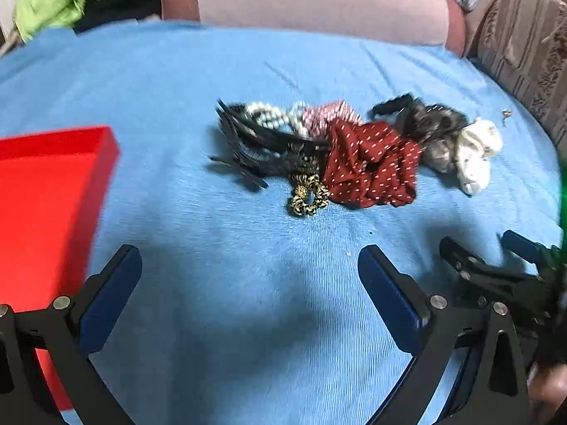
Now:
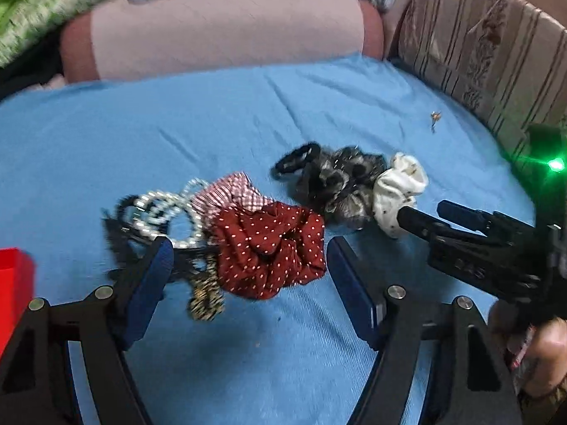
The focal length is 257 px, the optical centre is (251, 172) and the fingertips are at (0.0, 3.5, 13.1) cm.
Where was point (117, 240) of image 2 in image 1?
[229, 131]
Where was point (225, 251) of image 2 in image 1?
[335, 153]
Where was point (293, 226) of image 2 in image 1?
[395, 144]
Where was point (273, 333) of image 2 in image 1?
[364, 244]
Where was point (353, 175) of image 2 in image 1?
[441, 125]
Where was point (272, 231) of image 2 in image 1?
[381, 140]
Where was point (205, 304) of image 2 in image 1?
[306, 200]
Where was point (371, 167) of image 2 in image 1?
[456, 123]
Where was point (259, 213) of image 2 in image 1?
[369, 124]
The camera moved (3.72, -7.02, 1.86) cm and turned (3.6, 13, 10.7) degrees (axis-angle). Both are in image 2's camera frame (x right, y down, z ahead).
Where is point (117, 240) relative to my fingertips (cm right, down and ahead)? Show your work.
Match in image 1: (229, 131)
Lens distortion: too large to triangulate
Depth ~ 18.3 cm
Right of the camera ~ -10.8 cm
Down from the camera ~ 5.5 cm
Offset = (right, down, depth) - fingertips = (-10.8, 5.5, 18.3) - (0.0, 3.5, 13.1) = (-10.8, 2.0, 5.2) cm
Between the fingers? no
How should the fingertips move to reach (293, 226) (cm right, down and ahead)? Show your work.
Match in image 1: (395, 144)
Lens distortion: too large to triangulate
Depth ~ 19.5 cm
Right of the camera ~ 3.3 cm
Down from the camera ~ 4.2 cm
Offset = (right, down, depth) - fingertips = (3.3, 4.2, 19.5) - (0.0, 3.5, 13.1) = (3.3, 0.7, 6.4) cm
Between the fingers? no
